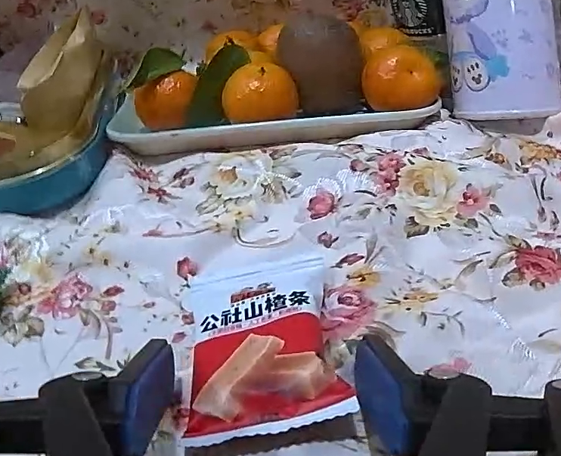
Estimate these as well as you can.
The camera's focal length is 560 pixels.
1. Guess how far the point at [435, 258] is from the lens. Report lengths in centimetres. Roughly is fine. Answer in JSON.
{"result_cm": 20}
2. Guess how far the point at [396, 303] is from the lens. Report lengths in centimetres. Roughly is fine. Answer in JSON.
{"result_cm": 19}
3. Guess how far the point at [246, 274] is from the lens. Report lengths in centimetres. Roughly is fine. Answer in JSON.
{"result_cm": 20}
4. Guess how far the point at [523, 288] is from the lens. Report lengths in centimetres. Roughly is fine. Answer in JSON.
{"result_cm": 18}
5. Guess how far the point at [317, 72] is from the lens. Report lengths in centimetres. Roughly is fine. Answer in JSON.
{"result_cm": 30}
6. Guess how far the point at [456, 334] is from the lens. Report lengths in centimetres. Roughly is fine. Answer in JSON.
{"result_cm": 17}
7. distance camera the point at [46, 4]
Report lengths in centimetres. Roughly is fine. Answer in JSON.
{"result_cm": 37}
